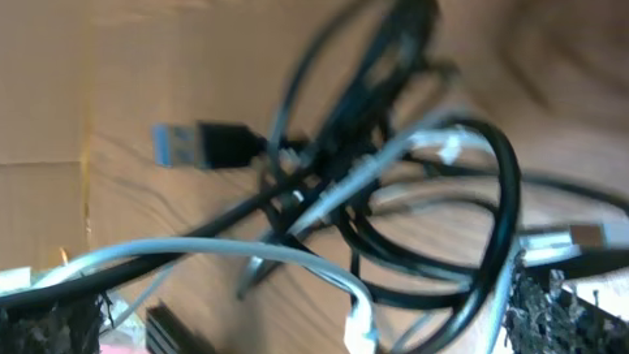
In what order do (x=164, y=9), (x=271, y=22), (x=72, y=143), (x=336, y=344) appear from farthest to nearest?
1. (x=72, y=143)
2. (x=164, y=9)
3. (x=271, y=22)
4. (x=336, y=344)

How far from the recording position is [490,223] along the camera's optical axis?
0.762ft

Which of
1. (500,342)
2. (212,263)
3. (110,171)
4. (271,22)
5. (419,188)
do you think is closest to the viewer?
(500,342)

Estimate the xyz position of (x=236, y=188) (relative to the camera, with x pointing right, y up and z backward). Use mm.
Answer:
(-77, -11, -414)

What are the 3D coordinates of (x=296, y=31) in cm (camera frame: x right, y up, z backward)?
(-1.5, 11.6, -33.2)

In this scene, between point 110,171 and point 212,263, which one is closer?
point 212,263

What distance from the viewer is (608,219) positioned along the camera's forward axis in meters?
0.192

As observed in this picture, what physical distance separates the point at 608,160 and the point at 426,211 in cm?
9.7

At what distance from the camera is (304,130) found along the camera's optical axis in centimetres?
33.4

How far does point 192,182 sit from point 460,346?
1.105 ft

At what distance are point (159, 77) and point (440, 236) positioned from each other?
16.64 inches

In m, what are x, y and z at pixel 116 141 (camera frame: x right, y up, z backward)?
(-0.321, 0.058, -0.668)

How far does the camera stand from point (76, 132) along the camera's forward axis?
78.6cm

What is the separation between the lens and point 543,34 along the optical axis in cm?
20.4

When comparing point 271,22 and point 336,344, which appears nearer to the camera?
point 336,344

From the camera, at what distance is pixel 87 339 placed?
8.7 cm

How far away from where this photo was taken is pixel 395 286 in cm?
28.2

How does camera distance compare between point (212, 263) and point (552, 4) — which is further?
point (212, 263)

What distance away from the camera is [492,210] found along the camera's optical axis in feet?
0.716

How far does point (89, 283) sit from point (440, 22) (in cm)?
22.5

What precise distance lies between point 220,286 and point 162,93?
0.255 m

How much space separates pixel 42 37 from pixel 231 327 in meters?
0.627

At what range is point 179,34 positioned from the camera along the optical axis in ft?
1.582
